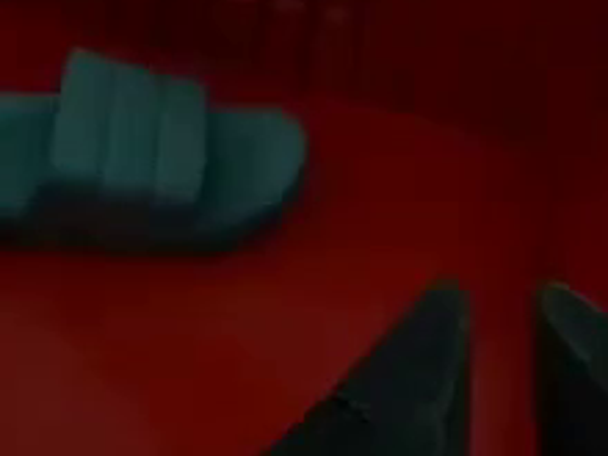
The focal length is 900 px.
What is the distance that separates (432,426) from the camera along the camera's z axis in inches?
2.74

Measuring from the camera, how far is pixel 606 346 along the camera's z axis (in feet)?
0.271

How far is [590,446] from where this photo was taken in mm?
79

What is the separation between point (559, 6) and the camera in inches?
13.71

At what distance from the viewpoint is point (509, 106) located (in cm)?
38.9

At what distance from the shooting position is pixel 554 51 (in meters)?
0.360
